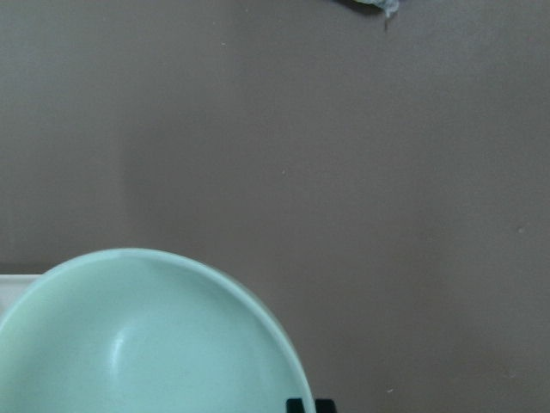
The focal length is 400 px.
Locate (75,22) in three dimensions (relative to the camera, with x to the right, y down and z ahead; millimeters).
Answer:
(-172, -156, 340)

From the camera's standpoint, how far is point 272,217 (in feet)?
0.973

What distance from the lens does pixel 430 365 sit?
0.883ft

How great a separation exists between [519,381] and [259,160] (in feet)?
0.749

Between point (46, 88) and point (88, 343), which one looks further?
point (46, 88)

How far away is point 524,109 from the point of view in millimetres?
247

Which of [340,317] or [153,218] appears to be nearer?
[340,317]

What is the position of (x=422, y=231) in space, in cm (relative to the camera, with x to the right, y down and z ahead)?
(9.8, 1.7, 26.7)

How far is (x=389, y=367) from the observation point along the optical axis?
0.907 feet

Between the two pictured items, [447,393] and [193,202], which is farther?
[193,202]

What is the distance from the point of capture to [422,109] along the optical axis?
26.4 centimetres

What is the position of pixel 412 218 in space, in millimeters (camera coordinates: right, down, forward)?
(92, 9, 268)

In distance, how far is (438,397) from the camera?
0.881 feet

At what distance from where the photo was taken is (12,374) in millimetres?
177

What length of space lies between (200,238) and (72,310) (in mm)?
139

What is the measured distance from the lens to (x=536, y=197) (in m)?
0.247

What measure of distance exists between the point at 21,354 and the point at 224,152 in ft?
0.599

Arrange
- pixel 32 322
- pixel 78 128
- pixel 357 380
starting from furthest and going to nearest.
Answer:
1. pixel 78 128
2. pixel 357 380
3. pixel 32 322

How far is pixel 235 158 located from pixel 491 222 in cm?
18.2

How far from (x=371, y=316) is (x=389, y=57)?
178mm

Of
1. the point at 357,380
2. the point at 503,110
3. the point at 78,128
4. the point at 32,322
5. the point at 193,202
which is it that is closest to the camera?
the point at 32,322

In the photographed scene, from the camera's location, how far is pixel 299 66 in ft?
0.938

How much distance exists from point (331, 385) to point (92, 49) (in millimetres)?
331
